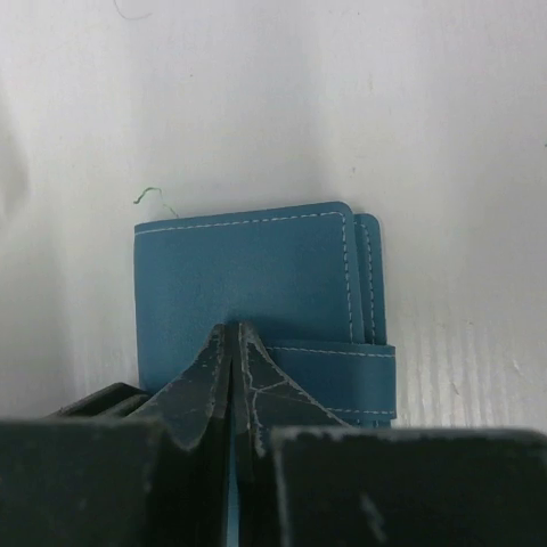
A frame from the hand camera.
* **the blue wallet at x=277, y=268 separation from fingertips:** 2.4 cm.
